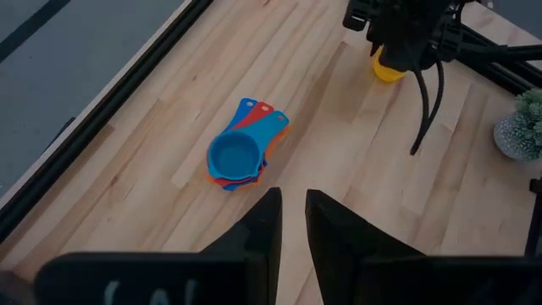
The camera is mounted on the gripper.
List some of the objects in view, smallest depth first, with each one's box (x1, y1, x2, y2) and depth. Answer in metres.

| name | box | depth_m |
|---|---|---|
| blue measuring cup | [207, 111, 289, 180] | 0.392 |
| potted green plant | [494, 89, 542, 161] | 0.475 |

